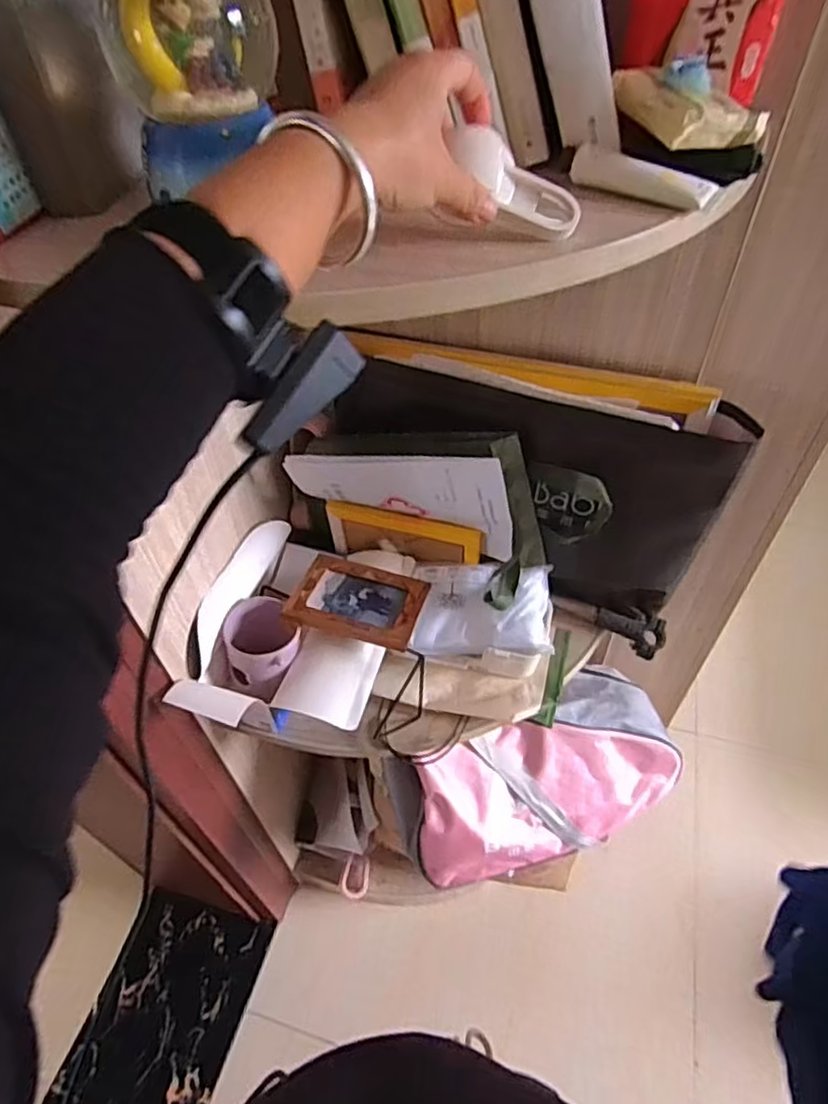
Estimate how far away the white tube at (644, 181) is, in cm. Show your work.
Endpoints: (572, 157), (709, 202)
True size ≈ 9.4 cm
Size in pixels = sqrt((709 - 572)^2 + (202 - 157)^2) = 144 px
Focal length ≈ 630 px
Depth = focal length * true size / size in pixels = 630 * 9.4 / 144 = 41.1 cm
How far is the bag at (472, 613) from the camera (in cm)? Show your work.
Endpoints: (419, 614), (551, 610)
True size ≈ 16.6 cm
Size in pixels = sqrt((551 - 419)^2 + (614 - 610)^2) = 132 px
Depth = focal length * true size / size in pixels = 630 * 16.6 / 132 = 79.2 cm
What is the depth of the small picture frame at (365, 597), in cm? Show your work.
Endpoints: (291, 595), (413, 630)
True size ≈ 15.8 cm
Size in pixels = sqrt((413 - 291)^2 + (630 - 595)^2) = 127 px
Depth = focal length * true size / size in pixels = 630 * 15.8 / 127 = 78.4 cm
